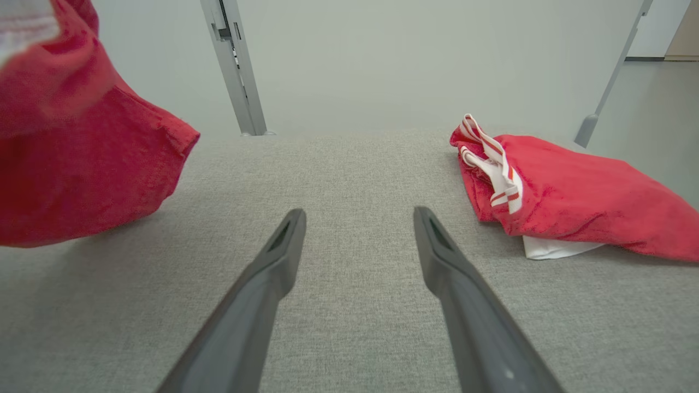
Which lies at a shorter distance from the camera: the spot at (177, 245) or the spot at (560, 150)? the spot at (177, 245)
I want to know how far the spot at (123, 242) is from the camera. 9.0 inches
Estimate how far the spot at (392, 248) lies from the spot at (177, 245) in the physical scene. 6.9 inches
